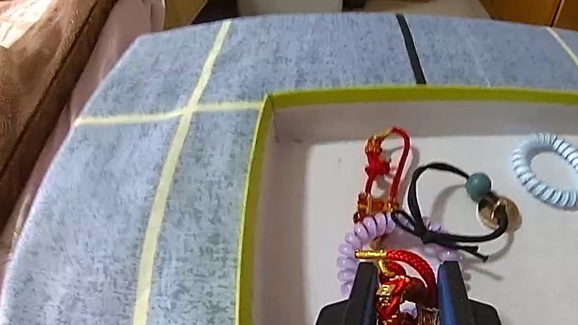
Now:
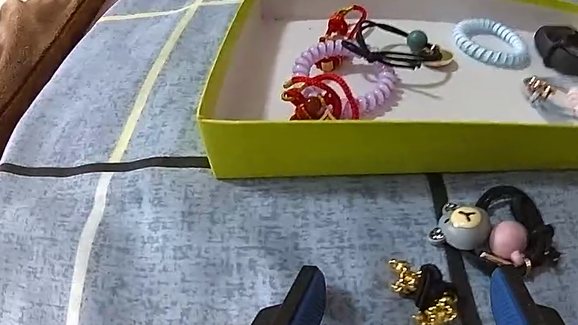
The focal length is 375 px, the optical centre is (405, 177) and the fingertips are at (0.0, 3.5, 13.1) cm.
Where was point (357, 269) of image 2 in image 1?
out of view
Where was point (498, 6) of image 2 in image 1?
[555, 111]
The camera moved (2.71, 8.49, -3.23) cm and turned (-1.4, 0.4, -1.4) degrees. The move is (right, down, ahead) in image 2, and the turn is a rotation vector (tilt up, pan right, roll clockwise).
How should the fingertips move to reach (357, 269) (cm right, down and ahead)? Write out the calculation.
In image 1: out of view, so can't triangulate
Depth by eye ~ 13.3 cm
Right of the camera = (x - centre x) * depth / focal length = (357 - 405) * 13.3 / 375 = -1.7 cm
Down from the camera = (y - centre y) * depth / focal length = (269 - 177) * 13.3 / 375 = 3.3 cm
Offset = (right, down, depth) - fingertips = (-1.7, 3.3, 13.3) - (0.0, 3.5, 13.1) = (-1.7, -0.2, 0.2) cm
Between the fingers? yes
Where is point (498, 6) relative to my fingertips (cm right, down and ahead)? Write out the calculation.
In image 1: (555, 111)
Lens distortion: too large to triangulate
Depth by eye ~ 25.5 cm
Right of the camera ~ 6.9 cm
Down from the camera ~ -12.9 cm
Offset = (right, down, depth) - fingertips = (6.9, -12.9, 25.5) - (0.0, 3.5, 13.1) = (6.9, -16.4, 12.4) cm
Between the fingers? no
